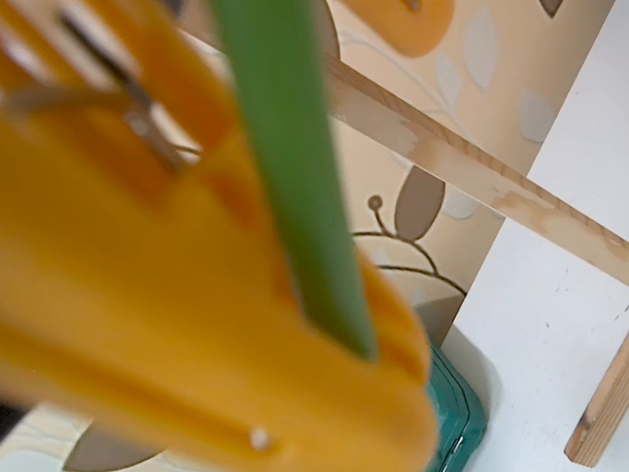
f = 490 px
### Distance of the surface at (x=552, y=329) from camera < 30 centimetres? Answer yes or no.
No.

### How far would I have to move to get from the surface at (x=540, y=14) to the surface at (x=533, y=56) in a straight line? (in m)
About 0.041 metres, straight-line.

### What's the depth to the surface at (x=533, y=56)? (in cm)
54.2 centimetres.

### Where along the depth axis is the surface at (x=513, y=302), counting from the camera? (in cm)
About 47.1 centimetres from the camera.

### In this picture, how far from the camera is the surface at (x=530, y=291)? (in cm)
It's roughly 45.3 centimetres from the lens.

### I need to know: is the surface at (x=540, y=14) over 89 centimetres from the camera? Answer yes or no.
No.

